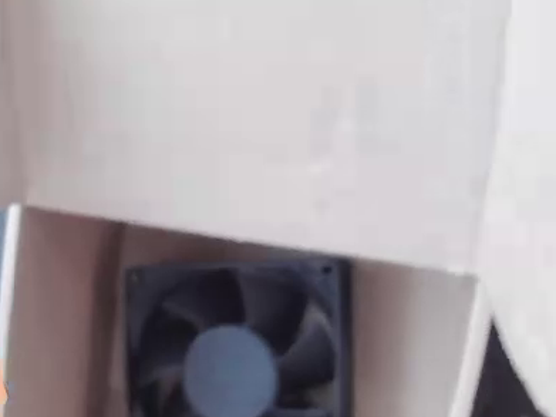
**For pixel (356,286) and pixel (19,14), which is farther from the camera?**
pixel (356,286)

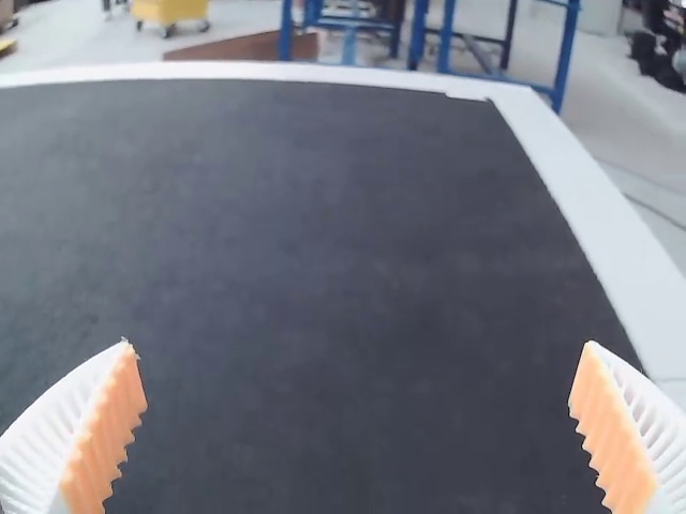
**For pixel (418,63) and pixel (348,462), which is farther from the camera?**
pixel (418,63)

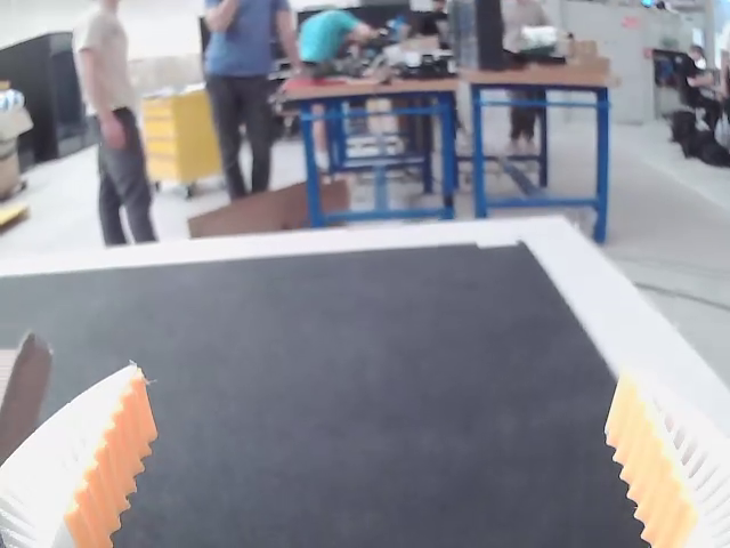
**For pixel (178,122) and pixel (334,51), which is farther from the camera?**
pixel (178,122)

